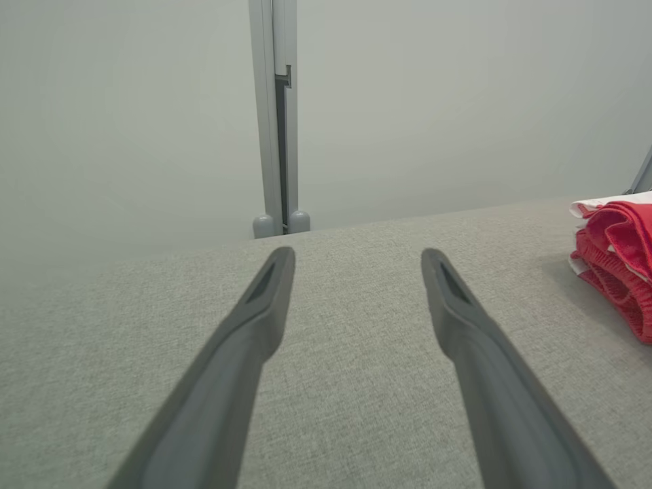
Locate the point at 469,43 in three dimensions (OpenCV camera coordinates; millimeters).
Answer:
(265, -374, 575)

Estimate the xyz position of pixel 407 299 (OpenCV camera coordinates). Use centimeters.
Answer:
(6.4, 4.3, 25.7)

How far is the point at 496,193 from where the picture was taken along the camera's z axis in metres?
0.778

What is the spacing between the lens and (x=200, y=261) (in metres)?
0.323

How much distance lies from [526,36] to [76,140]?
80.1 cm

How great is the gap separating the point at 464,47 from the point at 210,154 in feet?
1.625

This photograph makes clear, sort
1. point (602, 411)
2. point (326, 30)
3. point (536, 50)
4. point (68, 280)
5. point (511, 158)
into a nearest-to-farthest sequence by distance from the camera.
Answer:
point (602, 411) → point (68, 280) → point (326, 30) → point (536, 50) → point (511, 158)

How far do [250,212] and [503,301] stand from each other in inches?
19.44

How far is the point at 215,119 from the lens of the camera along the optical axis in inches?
21.46

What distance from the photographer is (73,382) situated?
0.206 metres

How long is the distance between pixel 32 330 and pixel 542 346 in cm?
35.0

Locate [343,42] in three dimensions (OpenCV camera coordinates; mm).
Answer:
(29, -330, 531)

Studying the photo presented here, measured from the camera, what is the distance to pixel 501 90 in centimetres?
63.8

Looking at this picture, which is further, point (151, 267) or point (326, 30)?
point (326, 30)

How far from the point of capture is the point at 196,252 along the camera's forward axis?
13.47 inches

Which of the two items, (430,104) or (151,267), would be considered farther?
(430,104)

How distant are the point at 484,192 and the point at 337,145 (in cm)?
39.8

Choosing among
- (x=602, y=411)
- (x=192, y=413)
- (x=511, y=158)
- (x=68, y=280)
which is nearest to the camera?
(x=192, y=413)

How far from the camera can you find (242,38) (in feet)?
1.629

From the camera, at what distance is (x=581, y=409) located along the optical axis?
17.3 cm

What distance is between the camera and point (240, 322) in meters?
0.077

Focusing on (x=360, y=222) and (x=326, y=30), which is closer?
(x=326, y=30)

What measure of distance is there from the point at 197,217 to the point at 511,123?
677 mm
